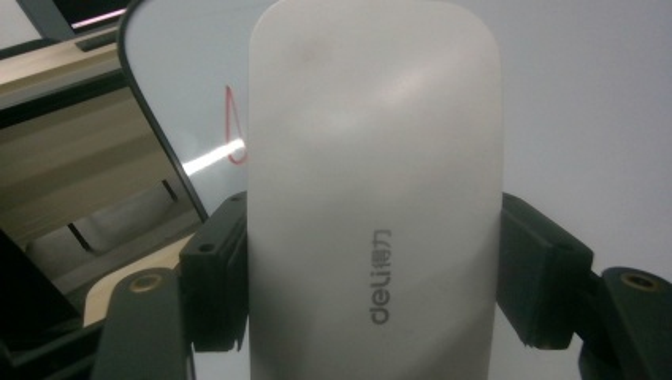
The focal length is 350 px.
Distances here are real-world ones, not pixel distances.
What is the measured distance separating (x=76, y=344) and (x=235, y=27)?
0.470ft

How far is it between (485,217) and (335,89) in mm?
47

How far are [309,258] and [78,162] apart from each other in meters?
1.45

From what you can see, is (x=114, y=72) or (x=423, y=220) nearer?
(x=423, y=220)

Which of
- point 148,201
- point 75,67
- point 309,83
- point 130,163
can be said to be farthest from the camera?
point 148,201

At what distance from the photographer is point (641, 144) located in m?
0.22

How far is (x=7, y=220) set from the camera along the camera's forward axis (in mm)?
1169

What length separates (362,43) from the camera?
7.8 centimetres

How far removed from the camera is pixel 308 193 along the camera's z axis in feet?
0.26

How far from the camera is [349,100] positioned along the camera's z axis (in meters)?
0.08

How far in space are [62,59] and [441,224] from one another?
1.48m

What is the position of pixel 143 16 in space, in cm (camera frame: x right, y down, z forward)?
(-8.5, -7.7, 15.0)

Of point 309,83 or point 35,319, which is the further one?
point 35,319

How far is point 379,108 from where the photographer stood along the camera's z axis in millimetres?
78

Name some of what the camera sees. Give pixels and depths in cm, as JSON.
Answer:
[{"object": "white eraser", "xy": [373, 197], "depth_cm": 7.9}]

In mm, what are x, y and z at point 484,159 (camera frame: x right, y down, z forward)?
(35, -7, 82)

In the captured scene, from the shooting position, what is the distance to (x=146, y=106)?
0.489 ft

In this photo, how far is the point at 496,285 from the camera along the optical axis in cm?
8.6
